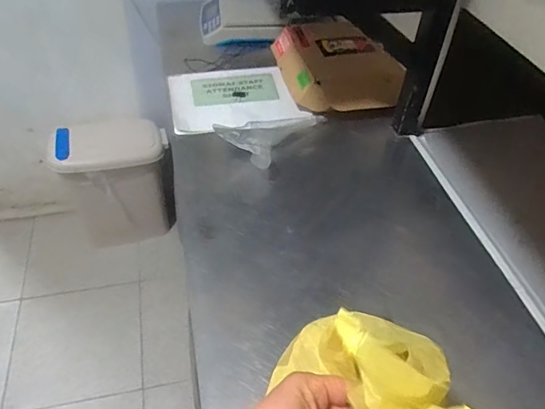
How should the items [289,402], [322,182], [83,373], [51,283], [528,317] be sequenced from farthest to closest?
1. [51,283]
2. [83,373]
3. [322,182]
4. [528,317]
5. [289,402]

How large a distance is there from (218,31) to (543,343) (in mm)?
977

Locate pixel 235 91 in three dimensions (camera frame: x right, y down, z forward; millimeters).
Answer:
(-82, -253, 1022)

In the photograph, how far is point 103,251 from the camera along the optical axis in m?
1.742

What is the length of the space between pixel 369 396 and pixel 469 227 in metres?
0.576

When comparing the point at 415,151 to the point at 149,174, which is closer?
the point at 415,151

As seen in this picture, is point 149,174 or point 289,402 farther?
point 149,174

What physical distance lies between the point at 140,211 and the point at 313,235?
107.1 centimetres

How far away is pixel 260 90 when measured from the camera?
102.6 cm

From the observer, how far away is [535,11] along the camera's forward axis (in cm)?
64.4

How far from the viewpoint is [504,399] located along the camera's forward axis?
584 mm

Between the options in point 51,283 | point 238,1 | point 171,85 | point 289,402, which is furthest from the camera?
point 51,283

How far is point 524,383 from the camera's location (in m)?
0.599

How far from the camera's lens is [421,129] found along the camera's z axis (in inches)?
38.26

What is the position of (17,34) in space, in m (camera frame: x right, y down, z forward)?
(-0.753, -0.500, 1.343)

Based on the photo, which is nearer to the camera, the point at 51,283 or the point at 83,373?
the point at 83,373

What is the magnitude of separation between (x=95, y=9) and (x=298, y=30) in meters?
0.645

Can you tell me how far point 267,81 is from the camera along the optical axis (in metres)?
1.048

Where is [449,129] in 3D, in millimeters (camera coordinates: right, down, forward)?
(379, -161, 974)

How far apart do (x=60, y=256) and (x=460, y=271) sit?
1.477 m

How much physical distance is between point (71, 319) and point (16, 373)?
0.221 meters

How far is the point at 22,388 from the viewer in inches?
55.28

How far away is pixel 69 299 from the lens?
1.619 metres
